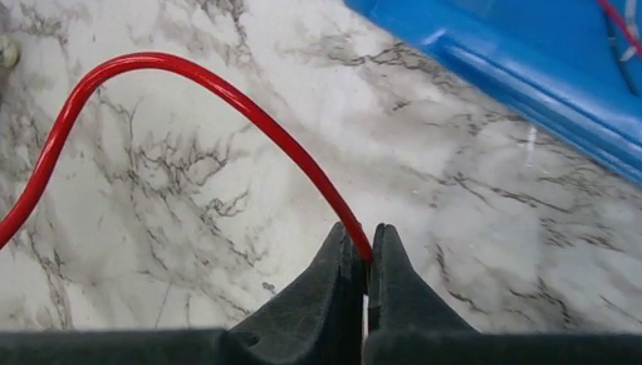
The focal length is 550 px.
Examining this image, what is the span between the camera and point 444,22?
146 mm

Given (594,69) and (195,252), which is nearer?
(594,69)

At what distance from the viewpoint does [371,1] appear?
0.161m

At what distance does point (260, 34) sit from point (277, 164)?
7.0 centimetres

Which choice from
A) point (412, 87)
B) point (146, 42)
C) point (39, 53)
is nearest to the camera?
point (412, 87)

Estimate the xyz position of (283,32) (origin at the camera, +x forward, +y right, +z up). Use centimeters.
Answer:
(27.1, -1.8, 7.4)

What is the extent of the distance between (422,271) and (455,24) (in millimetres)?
97

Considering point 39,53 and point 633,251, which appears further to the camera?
point 39,53

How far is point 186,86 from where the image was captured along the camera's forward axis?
316 mm

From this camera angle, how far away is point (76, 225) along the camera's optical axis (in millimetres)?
372

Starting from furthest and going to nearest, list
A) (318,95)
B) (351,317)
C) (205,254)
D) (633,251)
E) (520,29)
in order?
(205,254) → (318,95) → (520,29) → (633,251) → (351,317)

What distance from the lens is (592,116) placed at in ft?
0.390

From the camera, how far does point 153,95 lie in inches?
13.20

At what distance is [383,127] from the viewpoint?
22.4 cm

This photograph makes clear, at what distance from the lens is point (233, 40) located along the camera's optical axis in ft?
0.967

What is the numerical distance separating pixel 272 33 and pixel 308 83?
0.040 metres

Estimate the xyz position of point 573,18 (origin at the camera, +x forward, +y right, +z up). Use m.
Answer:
(0.173, 0.085, 0.055)

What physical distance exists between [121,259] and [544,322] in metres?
0.247

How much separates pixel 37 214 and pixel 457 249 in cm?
32.7

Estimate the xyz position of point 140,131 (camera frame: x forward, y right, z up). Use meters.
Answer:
(0.339, -0.106, 0.031)

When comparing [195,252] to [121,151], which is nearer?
[195,252]

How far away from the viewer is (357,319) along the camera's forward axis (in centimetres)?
8.8

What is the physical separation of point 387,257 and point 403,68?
0.127m
